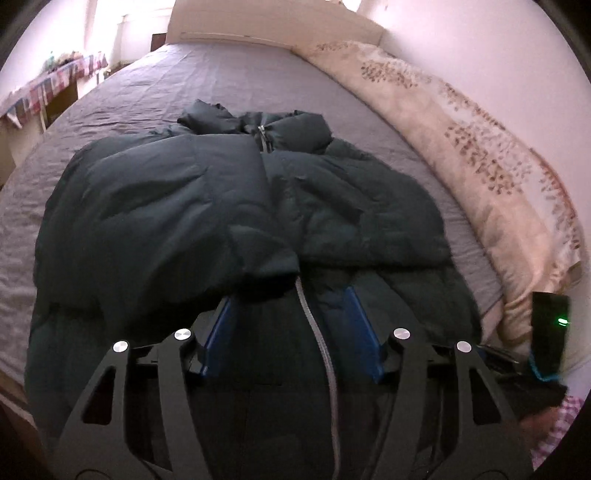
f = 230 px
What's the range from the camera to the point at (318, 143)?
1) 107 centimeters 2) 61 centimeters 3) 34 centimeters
3
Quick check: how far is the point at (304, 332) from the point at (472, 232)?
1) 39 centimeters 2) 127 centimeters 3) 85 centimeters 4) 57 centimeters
4
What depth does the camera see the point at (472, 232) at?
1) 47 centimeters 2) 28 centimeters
1
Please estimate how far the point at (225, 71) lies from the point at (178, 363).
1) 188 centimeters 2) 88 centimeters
2
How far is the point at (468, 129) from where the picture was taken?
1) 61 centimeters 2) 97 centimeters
1
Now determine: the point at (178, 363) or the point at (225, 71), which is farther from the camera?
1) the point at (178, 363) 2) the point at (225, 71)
2
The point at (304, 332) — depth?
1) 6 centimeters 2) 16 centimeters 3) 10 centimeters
2
